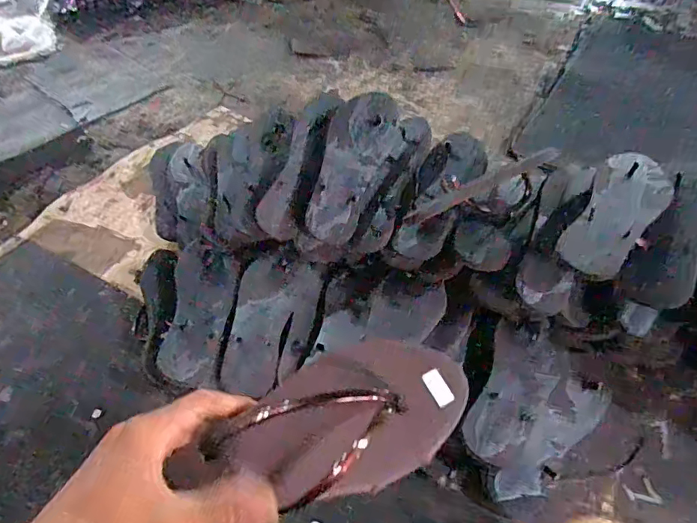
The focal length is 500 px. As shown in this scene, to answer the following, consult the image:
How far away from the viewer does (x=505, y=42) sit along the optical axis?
1.398 m

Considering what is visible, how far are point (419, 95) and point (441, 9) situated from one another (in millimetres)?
414

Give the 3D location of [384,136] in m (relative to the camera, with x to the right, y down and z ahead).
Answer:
(0.052, -0.179, 0.721)

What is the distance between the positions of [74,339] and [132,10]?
1.091 m

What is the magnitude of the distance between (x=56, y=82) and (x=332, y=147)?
0.958 m

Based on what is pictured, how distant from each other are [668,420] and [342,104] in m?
0.597

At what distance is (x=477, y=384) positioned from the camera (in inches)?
24.80

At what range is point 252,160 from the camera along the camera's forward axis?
0.810 m

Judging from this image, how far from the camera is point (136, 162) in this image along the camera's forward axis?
1021 mm

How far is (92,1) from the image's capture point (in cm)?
142.0

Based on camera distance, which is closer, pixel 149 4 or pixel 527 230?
pixel 527 230

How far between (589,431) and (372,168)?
0.446 meters

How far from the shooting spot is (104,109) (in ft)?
3.866

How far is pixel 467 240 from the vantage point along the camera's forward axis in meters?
0.662

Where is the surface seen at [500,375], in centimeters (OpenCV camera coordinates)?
(18.8, 14.1, 62.3)

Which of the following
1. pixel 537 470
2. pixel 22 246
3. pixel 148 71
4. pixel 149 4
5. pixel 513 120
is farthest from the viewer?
pixel 149 4

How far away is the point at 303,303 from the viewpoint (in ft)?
2.385

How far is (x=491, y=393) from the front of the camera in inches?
24.33

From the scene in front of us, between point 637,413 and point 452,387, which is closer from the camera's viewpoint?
point 452,387

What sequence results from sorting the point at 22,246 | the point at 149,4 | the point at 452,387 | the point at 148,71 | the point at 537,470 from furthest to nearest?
the point at 149,4 > the point at 148,71 > the point at 22,246 > the point at 537,470 > the point at 452,387

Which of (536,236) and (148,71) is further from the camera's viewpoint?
(148,71)

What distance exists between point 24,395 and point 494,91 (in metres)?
1.098

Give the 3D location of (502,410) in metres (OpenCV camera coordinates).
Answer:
(0.186, 0.181, 0.607)
